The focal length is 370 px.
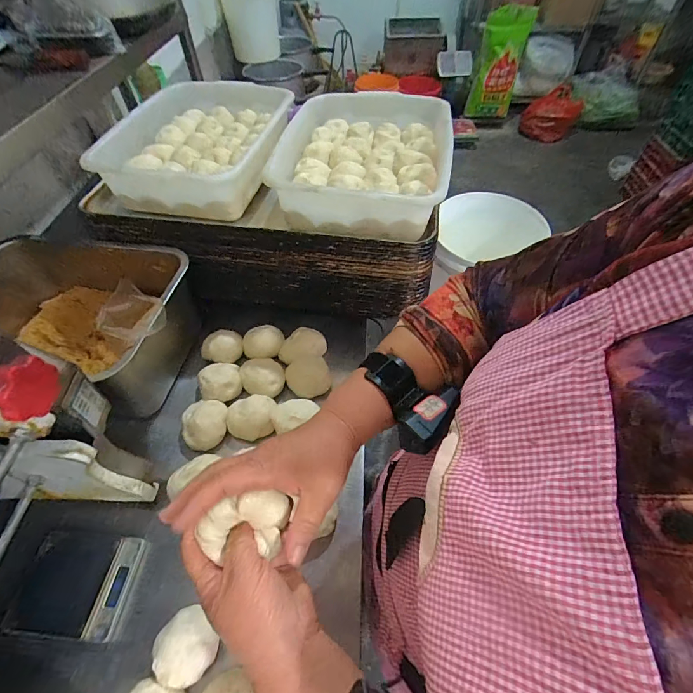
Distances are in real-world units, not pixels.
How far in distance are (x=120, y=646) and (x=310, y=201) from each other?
595 mm

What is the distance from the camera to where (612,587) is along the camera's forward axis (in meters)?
0.16

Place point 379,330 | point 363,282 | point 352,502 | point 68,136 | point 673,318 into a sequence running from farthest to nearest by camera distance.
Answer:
1. point 68,136
2. point 379,330
3. point 363,282
4. point 352,502
5. point 673,318

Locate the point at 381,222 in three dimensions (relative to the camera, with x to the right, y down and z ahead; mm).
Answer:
(51, -182, 541)

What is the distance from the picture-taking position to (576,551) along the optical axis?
0.17m

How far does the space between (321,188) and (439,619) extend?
0.48m

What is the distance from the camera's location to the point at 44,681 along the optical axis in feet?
1.29

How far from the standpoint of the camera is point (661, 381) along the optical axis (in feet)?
0.58

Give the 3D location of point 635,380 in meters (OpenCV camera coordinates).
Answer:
(0.143, 0.017, 0.183)

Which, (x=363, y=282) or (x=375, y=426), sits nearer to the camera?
(x=375, y=426)

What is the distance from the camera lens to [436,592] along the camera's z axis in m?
0.23

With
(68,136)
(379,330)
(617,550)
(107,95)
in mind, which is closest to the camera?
(617,550)

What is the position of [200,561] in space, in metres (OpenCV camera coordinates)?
(-0.111, 0.163, 0.280)

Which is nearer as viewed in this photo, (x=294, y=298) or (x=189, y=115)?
(x=294, y=298)

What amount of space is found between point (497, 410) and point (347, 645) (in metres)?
0.37

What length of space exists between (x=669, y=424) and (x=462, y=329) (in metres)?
0.20

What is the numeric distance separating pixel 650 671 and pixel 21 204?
119.8cm

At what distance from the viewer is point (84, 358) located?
63.7cm

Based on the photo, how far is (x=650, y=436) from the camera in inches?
6.75

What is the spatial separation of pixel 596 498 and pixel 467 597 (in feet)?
0.30

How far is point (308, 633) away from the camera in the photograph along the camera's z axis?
26.0 cm

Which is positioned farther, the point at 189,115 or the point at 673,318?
the point at 189,115

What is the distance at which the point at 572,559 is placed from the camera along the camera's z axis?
6.86 inches
